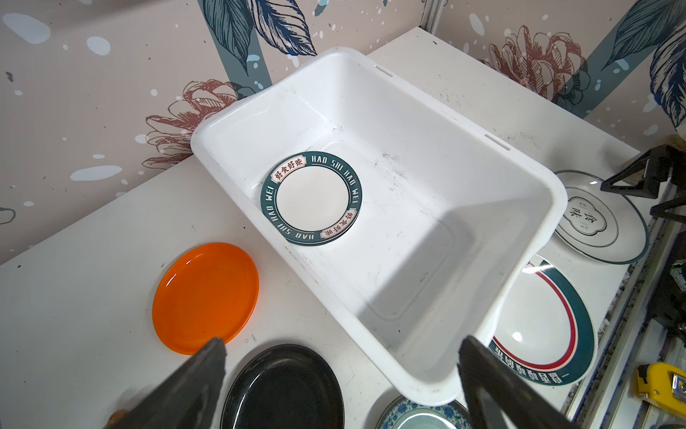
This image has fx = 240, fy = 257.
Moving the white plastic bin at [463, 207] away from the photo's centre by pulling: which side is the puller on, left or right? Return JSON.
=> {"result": "right"}
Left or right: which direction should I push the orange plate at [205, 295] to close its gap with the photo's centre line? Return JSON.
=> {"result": "right"}
